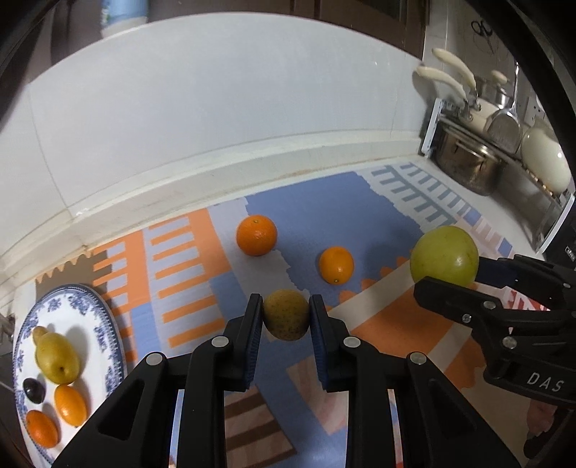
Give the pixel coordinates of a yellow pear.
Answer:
(57, 357)

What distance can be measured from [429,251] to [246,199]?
0.221 m

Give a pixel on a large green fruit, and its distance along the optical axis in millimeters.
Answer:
[444,256], 103 millimeters

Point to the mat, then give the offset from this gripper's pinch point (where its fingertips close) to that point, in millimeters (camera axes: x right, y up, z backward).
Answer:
(323, 216), offset (47, 69, -133)

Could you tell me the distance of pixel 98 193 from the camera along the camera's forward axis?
0.661 ft

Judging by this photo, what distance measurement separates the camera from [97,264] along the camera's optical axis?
194mm

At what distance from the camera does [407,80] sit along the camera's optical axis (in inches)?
12.04

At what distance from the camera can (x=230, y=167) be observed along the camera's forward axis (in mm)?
272

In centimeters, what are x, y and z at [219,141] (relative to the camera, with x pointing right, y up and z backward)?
(-8.5, 13.2, -25.3)

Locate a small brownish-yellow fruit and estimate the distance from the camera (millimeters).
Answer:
(286, 315), 109 millimeters

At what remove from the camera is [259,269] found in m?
0.207

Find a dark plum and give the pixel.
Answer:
[34, 391]

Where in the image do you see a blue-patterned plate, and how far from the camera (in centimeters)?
(108, 324), 13.8 centimeters

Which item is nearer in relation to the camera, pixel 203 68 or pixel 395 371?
pixel 395 371

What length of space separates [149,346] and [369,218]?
0.278m

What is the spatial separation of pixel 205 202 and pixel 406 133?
465 mm

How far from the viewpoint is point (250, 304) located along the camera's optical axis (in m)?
0.111

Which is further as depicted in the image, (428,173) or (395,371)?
(428,173)

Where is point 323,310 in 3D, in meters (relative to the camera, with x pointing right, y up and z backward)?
(0.019, -0.033, -0.106)

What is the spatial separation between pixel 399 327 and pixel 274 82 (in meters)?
0.309

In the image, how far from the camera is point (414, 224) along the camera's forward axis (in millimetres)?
265

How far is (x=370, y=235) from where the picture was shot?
0.802 feet

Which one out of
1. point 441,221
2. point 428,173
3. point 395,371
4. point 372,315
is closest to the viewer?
point 395,371
